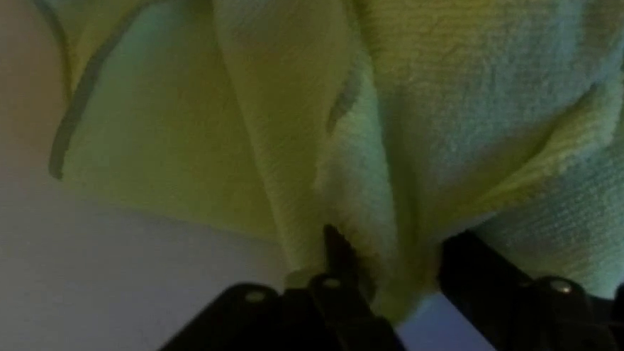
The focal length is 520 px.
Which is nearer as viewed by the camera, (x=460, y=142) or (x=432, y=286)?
(x=460, y=142)

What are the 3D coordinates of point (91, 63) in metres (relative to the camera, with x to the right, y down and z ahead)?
(-0.086, -0.044, 0.203)

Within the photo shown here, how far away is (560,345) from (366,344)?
35mm

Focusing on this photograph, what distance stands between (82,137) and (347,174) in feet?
0.411

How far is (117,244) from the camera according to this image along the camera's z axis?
0.697 feet

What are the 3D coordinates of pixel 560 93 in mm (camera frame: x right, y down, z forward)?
(60, -20, 128)

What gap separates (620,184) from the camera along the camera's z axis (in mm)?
137

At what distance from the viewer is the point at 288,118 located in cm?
16.3

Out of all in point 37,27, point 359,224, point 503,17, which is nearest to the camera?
point 503,17

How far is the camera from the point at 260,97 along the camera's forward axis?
0.547ft

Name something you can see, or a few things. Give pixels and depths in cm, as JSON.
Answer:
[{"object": "pale yellow-green towel", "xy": [508, 91], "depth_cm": 12.9}]

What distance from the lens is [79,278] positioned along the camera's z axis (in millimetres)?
220

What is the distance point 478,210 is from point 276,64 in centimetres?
7.5

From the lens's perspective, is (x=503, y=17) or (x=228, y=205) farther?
(x=228, y=205)

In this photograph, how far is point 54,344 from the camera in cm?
22.7

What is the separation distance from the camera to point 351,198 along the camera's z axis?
5.59 inches

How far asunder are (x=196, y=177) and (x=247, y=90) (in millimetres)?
44

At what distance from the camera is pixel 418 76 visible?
13.4 centimetres
